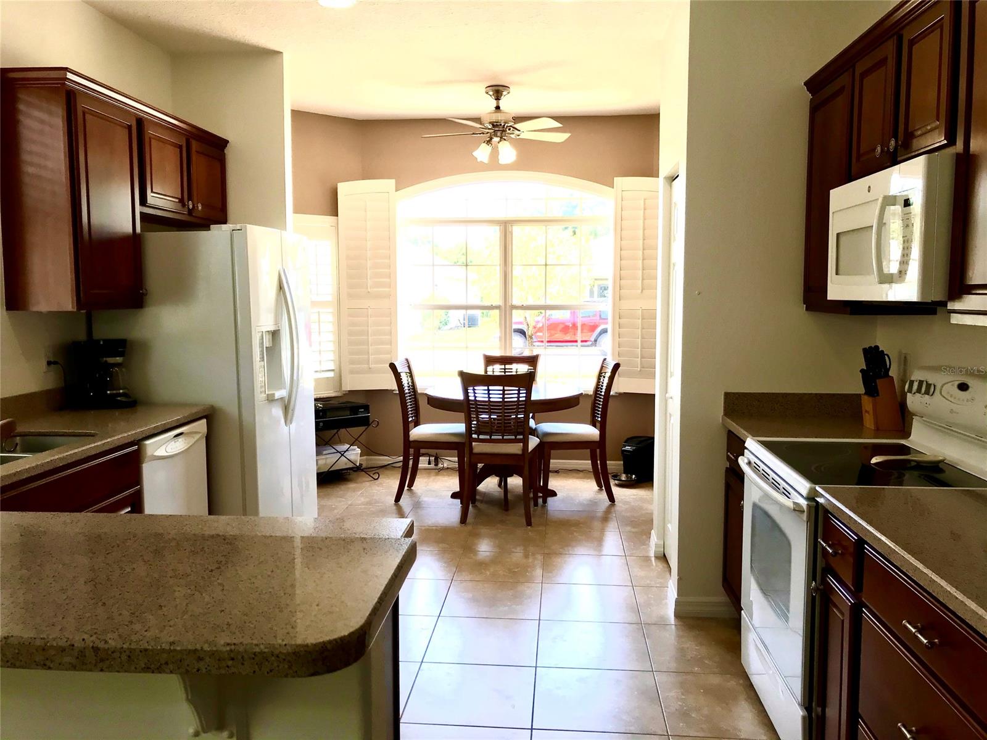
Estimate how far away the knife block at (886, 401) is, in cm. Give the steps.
Opposite edges: (888, 376), (888, 432)
True size: about 22.7 cm
Size in the image = 432 - 376 = 56 px
Focal length: about 800 px
Distance = focal length * true size / size in the image = 800 * 22.7 / 56 = 324.3 cm
